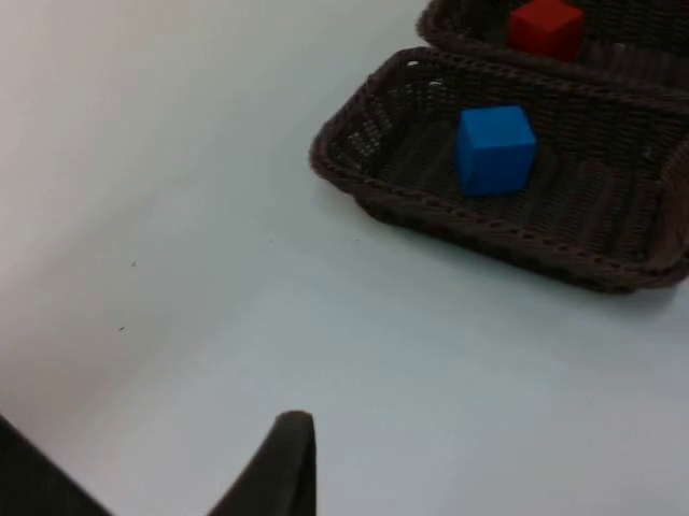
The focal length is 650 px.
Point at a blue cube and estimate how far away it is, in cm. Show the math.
Pixel: (496, 140)
Opposite edges: (492, 108), (499, 192)
Span in pixels = √((499 - 492)² + (192 - 108)²) = 84 px
True span ≈ 6.9 cm
Depth = focal length · true span / span in pixels = 650 · 6.9 / 84 = 53.4 cm
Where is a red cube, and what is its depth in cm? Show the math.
Pixel: (546, 27)
Opposite edges: (511, 19), (582, 35)
Span in pixels = √((582 - 511)² + (35 - 19)²) = 73 px
True span ≈ 7.0 cm
Depth = focal length · true span / span in pixels = 650 · 7.0 / 73 = 62.3 cm
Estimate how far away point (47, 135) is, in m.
0.666
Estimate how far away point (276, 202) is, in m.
0.581
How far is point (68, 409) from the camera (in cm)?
45.6
